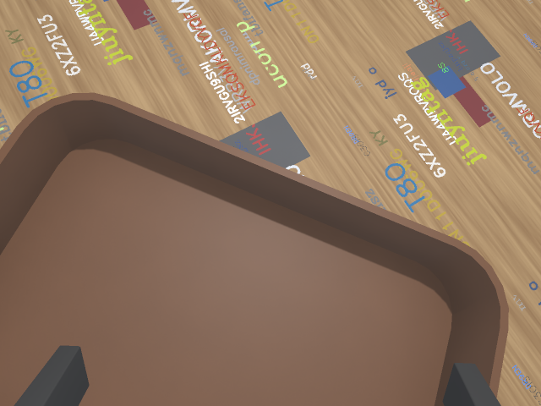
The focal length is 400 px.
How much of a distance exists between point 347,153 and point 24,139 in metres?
0.195

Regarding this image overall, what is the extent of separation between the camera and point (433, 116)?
0.297 m

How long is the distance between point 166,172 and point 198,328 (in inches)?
3.85

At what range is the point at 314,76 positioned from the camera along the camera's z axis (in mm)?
295

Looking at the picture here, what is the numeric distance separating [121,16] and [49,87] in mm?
75

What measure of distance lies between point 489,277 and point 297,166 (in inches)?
5.16

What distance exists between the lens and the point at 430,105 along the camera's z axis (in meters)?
0.299

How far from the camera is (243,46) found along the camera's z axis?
0.296 meters

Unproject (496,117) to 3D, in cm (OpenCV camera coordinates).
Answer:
(17.1, -6.5, 30.3)

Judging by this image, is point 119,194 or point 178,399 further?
point 119,194

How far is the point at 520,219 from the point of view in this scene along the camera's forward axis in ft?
0.913

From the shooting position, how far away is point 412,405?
22.9 cm

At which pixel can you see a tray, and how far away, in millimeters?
(221, 274), 239 millimeters

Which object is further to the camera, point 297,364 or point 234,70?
point 234,70

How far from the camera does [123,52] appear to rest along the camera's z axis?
0.282 metres

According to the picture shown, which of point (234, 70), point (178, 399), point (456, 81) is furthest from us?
point (456, 81)

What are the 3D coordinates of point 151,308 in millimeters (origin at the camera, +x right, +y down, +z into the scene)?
(-68, 60, 229)

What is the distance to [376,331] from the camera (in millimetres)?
240
